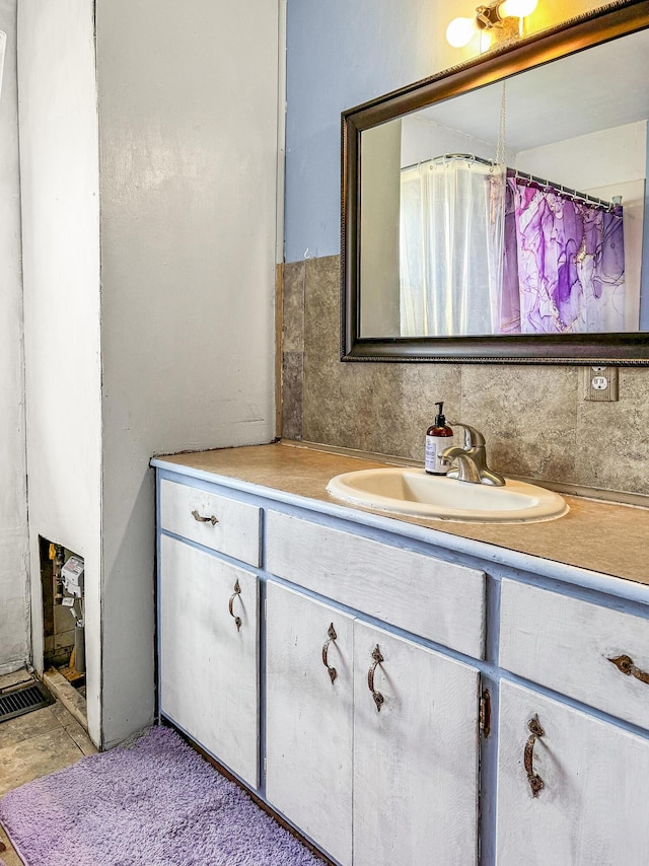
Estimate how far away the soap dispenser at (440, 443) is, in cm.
165.4
